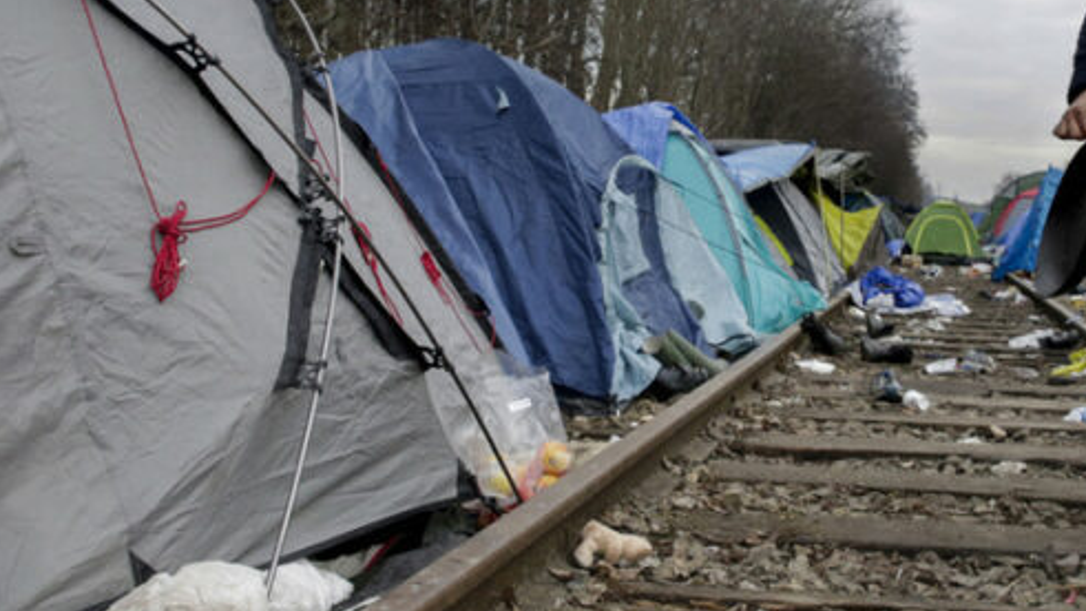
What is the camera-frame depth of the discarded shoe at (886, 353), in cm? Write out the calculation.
Edge pixels: (859, 351), (914, 353)
True size parallel to the image plane ≈ 40.3 cm
Size in the image = √((914 - 859)² + (353 - 351)²) = 55 px
Focal length ≈ 1170 px
Depth = focal length × true size / size in the image = 1170 × 40.3 / 55 = 857.3 cm
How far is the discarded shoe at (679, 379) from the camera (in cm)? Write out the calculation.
Edge pixels: (656, 374), (702, 384)
True size parallel to the image plane ≈ 25.6 cm
Size in the image = √((702 - 656)² + (384 - 374)²) = 47 px
Depth = focal length × true size / size in the image = 1170 × 25.6 / 47 = 637.3 cm
